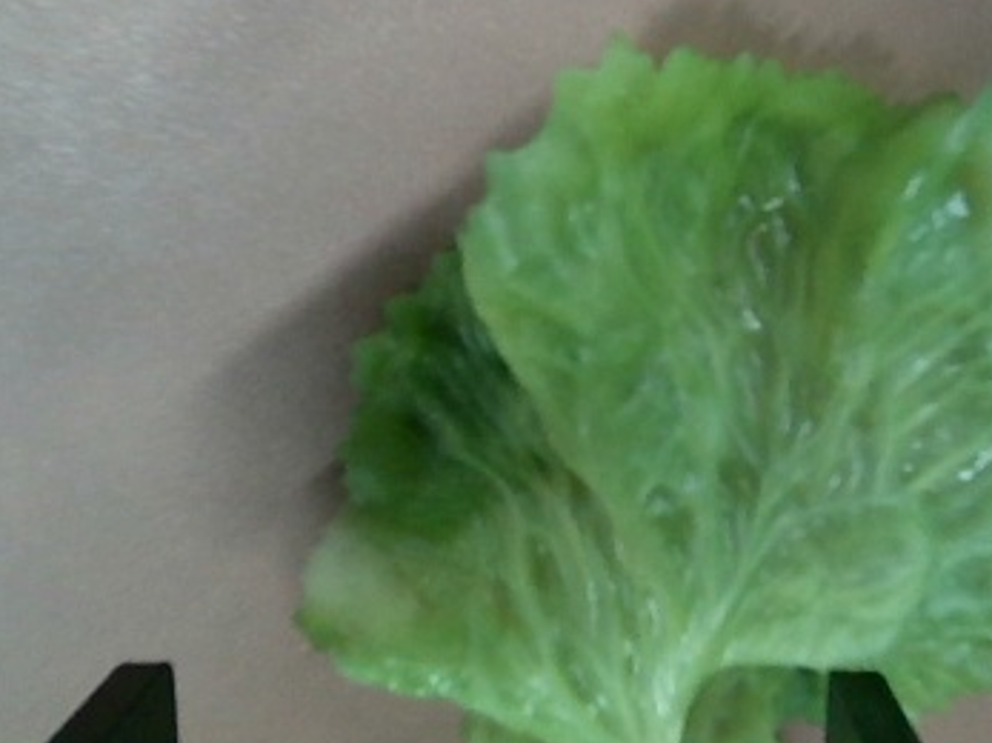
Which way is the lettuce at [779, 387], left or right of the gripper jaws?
That's right.
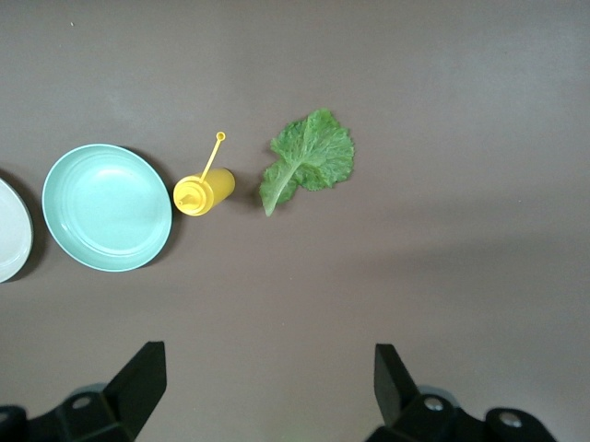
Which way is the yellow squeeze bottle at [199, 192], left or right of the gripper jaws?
That's left.
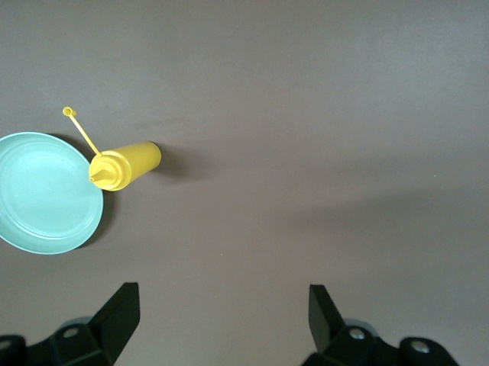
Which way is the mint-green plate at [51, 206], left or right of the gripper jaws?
That's left.
